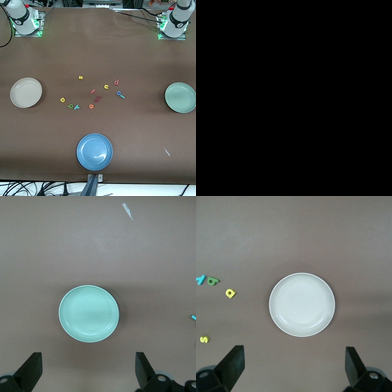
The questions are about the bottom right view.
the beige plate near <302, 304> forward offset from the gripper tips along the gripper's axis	14.6 inches.
